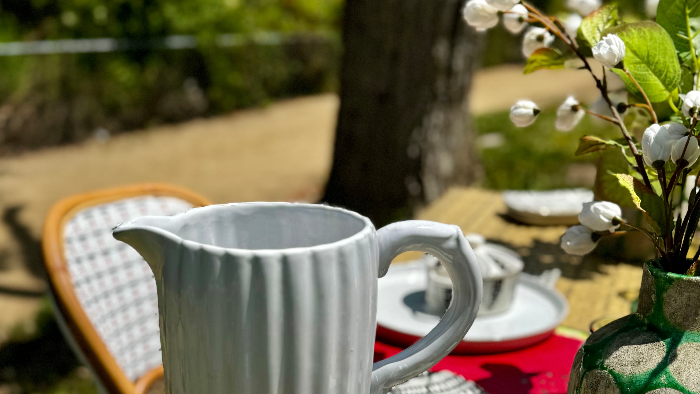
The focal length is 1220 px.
The white ceramic plate at (484, 330) is at a depth of 4 ft.
